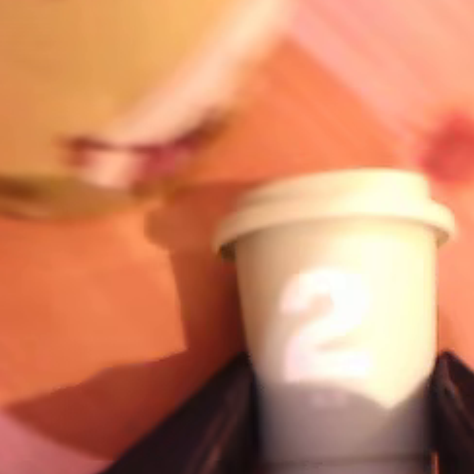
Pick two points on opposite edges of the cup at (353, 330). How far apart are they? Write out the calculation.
Physical size ≈ 2.6 cm
Endpoints: (247, 339), (436, 324)
Size in the image = √((436 - 247)² + (339 - 324)²) = 190 px
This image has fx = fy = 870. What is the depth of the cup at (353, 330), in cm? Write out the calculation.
Depth = focal length · physical size / size in the image = 870 · 2.6 / 190 = 11.9 cm
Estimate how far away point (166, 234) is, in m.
0.148
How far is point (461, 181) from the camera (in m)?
0.164
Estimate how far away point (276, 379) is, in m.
0.116
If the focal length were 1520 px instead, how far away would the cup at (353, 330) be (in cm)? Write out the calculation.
Depth = focal length · physical size / size in the image = 1520 · 2.6 / 190 = 20.8 cm
